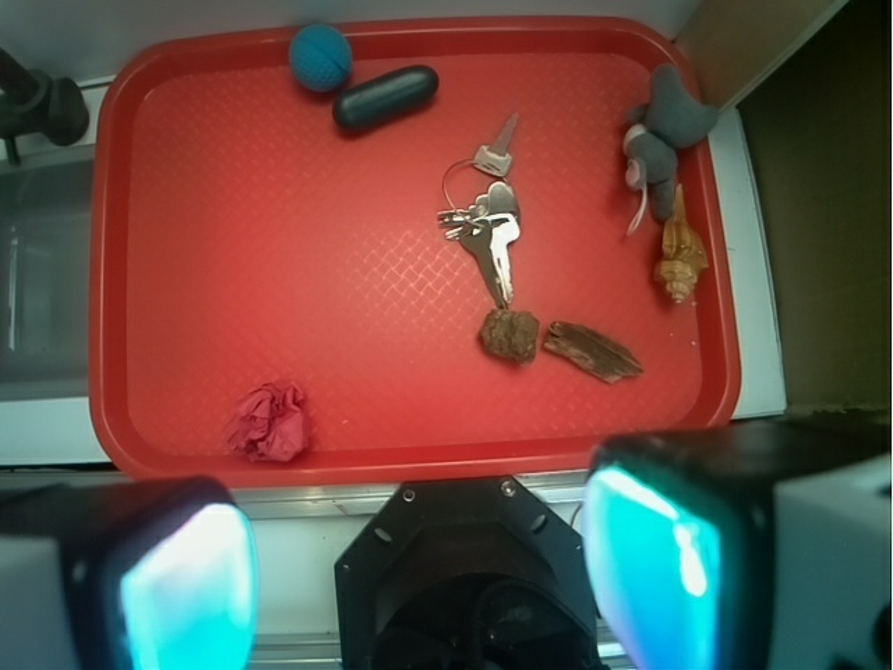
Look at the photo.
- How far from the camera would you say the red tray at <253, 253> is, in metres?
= 0.307
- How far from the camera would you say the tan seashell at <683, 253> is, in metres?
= 0.281
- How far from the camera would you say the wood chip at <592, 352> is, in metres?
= 0.287
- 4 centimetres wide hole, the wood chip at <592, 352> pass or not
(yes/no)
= Yes.
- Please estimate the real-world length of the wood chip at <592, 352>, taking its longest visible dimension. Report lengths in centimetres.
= 6.5
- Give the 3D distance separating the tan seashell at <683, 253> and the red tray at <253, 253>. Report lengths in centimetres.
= 27.8
